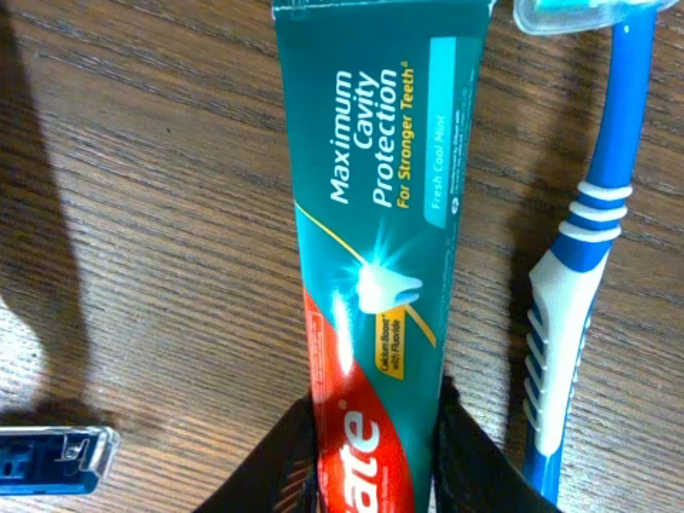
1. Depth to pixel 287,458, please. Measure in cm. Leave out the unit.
7.0
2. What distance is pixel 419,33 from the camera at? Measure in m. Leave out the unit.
0.065
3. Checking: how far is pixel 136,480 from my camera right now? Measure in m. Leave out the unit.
0.106
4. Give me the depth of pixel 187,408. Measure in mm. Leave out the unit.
100
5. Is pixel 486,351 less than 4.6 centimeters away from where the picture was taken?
No.
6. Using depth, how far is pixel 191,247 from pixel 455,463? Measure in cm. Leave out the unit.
6.0
